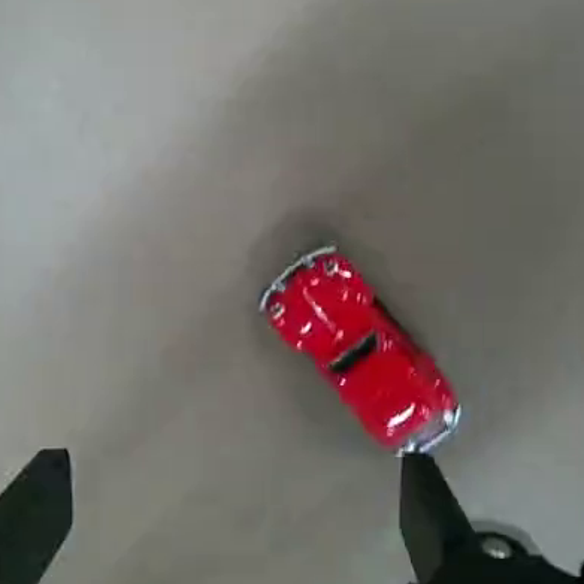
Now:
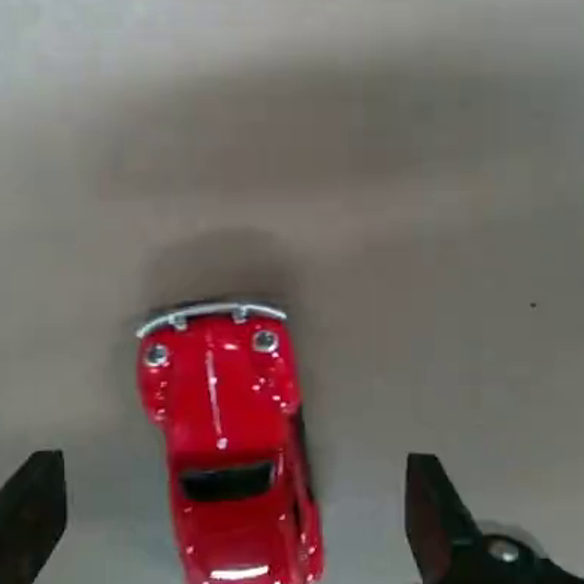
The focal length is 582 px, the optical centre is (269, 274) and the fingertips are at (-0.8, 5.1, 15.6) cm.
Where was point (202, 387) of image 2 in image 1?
[311, 313]
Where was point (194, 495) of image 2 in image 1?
[341, 372]
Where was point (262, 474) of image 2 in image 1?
[372, 344]
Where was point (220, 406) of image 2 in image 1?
[327, 318]
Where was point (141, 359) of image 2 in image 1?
[270, 318]
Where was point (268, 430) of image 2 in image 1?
[363, 318]
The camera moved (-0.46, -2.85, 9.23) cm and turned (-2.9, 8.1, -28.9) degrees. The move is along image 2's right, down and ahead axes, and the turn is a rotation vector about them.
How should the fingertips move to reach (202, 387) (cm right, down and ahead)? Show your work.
In image 1: (311, 313)
Lens distortion: small
With the camera's turn undone = (311, 313) rotated by (2.9, -8.1, 28.9) degrees = (215, 280)
Shift in y = 280 - 387 = -107 px
Pixels from centre = 280 - 274 = 6 px
Depth = (focal length * move down - pixels from centre * move ahead) / shift = (582 * (-2.85) - 6 * 9.23) / (-107) = (-1658.7 - 55.38) / (-107) = -1714.08 / (-107) = 16.0 cm
Right of the camera = (x - centre x) * depth / focal length = (202 - 269) * 16.0 / 582 = -1.8 cm
Down from the camera = (y - centre y) * depth / focal length = (387 - 274) * 16.0 / 582 = 3.1 cm
From the fingertips = (right, down, depth) - fingertips = (-1.8, 3.1, 16.0) - (-0.8, 5.1, 15.6) = (-1.0, -2.0, 0.4) cm
Would the fingertips close on that exact spot? no
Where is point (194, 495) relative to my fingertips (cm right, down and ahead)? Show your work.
In image 1: (341, 372)
Lens distortion: small
With the camera's turn undone = (341, 372) rotated by (2.9, -8.1, 28.9) degrees = (213, 345)
Shift in y = 345 - 495 = -150 px
Pixels from centre = 345 - 274 = 71 px
Depth = (focal length * move down - pixels from centre * move ahead) / shift = (582 * (-2.85) - 71 * 9.23) / (-150) = (-1658.7 - 655.33) / (-150) = -2314.03 / (-150) = 15.4 cm
Right of the camera = (x - centre x) * depth / focal length = (194 - 269) * 15.4 / 582 = -2.0 cm
Down from the camera = (y - centre y) * depth / focal length = (495 - 274) * 15.4 / 582 = 5.8 cm
From the fingertips = (right, down, depth) - fingertips = (-2.0, 5.8, 15.4) - (-0.8, 5.1, 15.6) = (-1.2, 0.7, -0.2) cm
Would the fingertips close on that exact spot? yes
